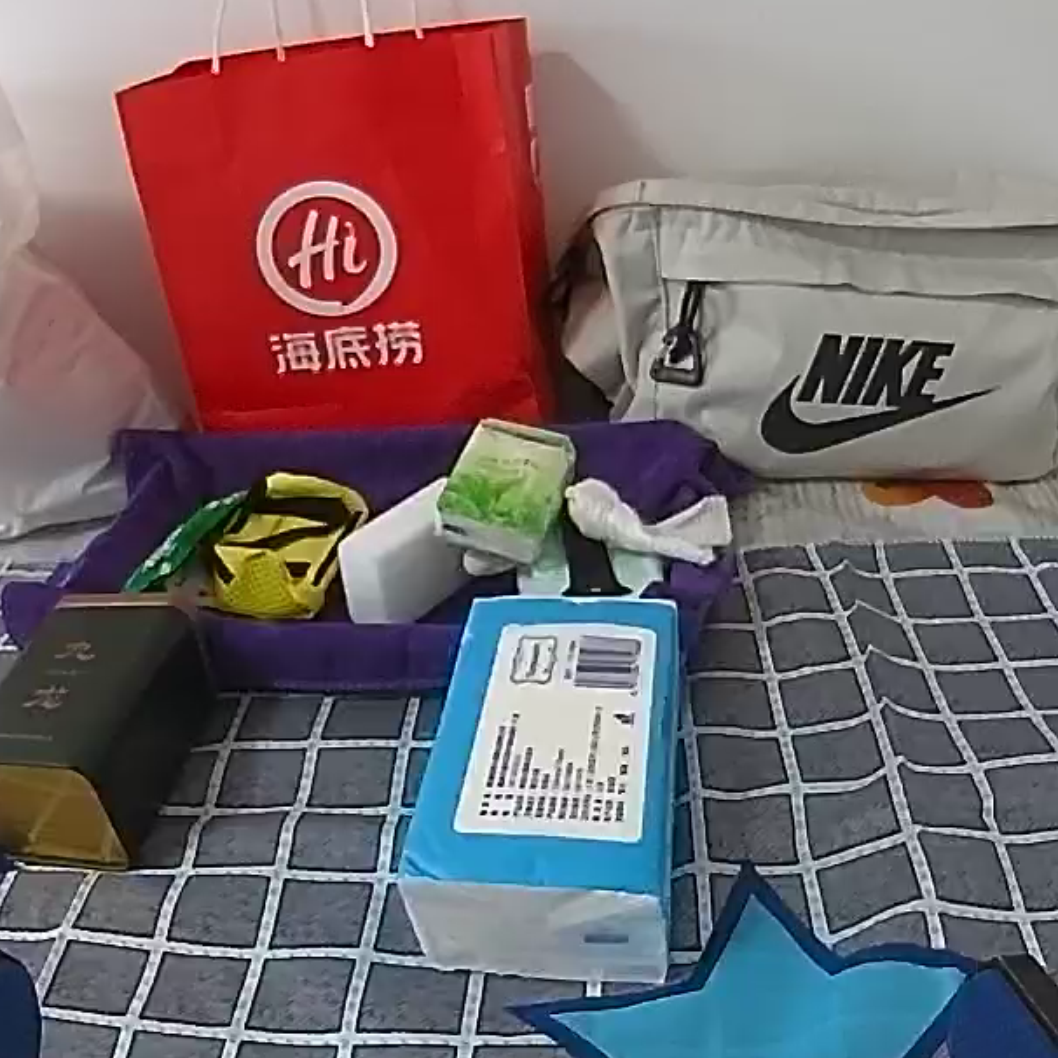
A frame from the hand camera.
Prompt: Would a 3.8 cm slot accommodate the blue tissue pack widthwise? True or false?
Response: false

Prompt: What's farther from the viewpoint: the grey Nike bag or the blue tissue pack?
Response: the grey Nike bag

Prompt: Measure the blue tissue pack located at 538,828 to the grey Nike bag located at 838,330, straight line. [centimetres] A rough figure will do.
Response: about 38 cm

